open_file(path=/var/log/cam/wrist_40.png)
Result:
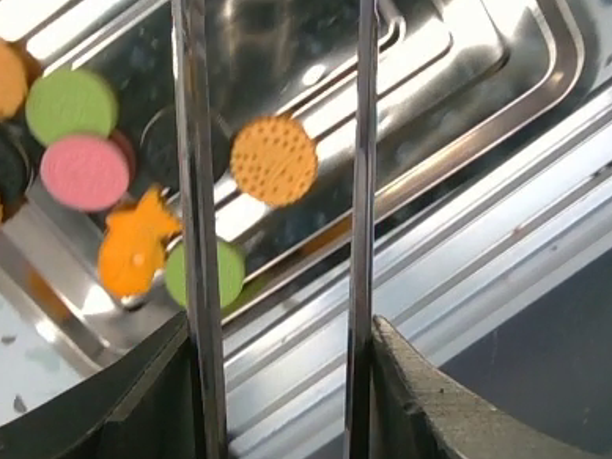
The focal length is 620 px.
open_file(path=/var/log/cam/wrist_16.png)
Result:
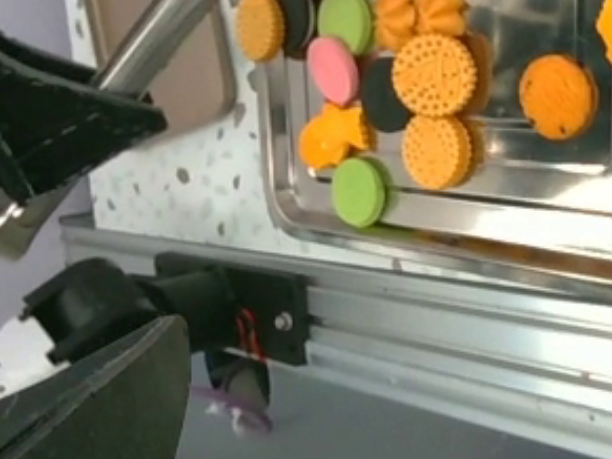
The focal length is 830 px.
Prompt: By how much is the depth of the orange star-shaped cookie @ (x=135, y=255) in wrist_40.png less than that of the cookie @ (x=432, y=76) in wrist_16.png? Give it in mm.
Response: 134 millimeters

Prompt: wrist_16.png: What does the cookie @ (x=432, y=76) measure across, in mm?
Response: 47 millimeters

